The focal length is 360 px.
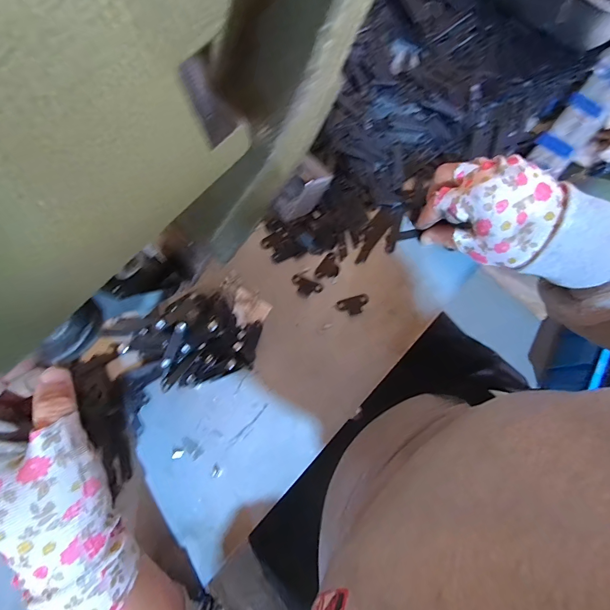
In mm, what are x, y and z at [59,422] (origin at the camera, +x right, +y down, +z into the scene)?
(-138, 65, 205)

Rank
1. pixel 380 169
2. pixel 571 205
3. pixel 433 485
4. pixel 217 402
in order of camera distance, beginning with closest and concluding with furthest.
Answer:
pixel 571 205 < pixel 433 485 < pixel 217 402 < pixel 380 169

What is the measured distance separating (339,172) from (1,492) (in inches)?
12.97

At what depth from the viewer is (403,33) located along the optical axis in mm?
373

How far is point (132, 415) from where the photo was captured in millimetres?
310

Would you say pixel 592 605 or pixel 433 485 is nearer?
pixel 592 605

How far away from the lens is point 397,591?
24.3cm

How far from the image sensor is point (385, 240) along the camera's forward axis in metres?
0.34

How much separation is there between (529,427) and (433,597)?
0.13 m

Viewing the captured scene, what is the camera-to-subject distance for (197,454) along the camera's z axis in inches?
12.16

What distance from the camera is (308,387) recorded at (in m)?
0.32

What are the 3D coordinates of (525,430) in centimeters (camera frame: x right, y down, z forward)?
(15.6, 8.8, 26.7)

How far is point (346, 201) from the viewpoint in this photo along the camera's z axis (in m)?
0.34

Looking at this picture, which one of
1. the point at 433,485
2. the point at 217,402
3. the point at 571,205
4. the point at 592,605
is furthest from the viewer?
the point at 217,402

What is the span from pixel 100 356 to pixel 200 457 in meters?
0.13

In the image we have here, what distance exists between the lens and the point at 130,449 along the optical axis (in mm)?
308

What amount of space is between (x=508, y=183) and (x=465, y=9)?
0.820 ft

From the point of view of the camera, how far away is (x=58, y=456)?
7.79 inches

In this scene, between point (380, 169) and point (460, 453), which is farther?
point (380, 169)

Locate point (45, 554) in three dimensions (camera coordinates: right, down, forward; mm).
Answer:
(-135, 129, 192)

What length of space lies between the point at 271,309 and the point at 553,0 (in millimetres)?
394

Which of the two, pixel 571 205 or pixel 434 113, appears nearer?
pixel 571 205

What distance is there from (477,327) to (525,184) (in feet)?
1.05
